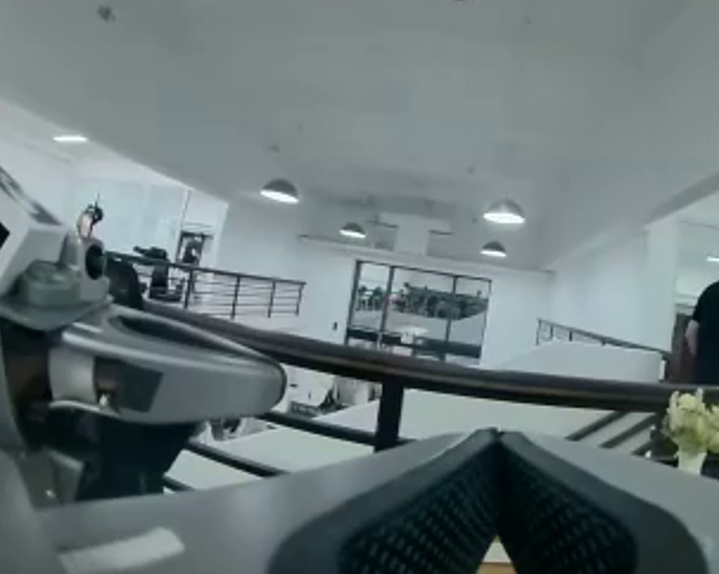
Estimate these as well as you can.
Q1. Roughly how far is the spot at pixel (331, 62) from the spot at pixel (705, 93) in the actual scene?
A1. 3.48 m

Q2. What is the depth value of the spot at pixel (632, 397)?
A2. 0.72 m

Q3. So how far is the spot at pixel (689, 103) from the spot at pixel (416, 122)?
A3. 3.12 m

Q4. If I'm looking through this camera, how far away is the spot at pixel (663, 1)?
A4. 1.47 m

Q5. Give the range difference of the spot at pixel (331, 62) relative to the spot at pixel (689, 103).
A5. 1.96 m

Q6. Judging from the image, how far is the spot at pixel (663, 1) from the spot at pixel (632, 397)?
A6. 2.90 m

